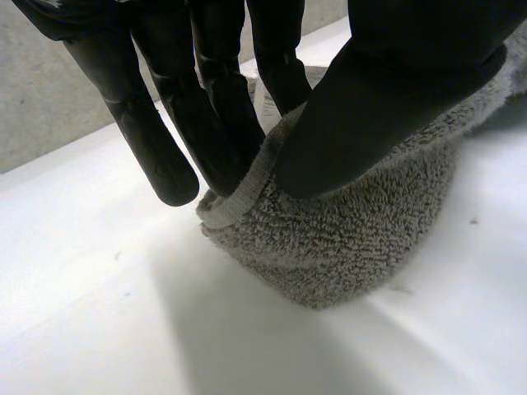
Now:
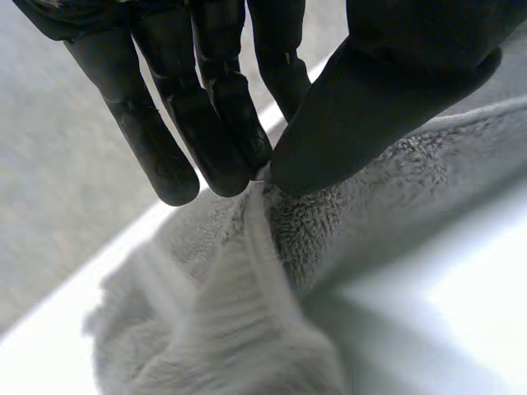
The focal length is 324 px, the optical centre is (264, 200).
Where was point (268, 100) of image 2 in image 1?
hidden
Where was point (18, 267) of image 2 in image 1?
out of view
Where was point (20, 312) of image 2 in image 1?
out of view
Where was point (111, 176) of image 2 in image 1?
[48, 88]
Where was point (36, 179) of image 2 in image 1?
out of view
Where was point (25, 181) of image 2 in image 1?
out of view
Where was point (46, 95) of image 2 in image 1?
out of view
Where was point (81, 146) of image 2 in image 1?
[20, 50]
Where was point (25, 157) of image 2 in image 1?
out of view
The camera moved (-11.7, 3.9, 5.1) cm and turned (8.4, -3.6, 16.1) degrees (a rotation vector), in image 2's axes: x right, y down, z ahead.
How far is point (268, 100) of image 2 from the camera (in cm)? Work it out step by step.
In image 1: hidden, so can't triangulate
Depth by eye ≈ 74.2 cm
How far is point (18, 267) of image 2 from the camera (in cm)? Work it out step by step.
In image 1: out of view, so can't triangulate
Depth by eye ≈ 53.2 cm
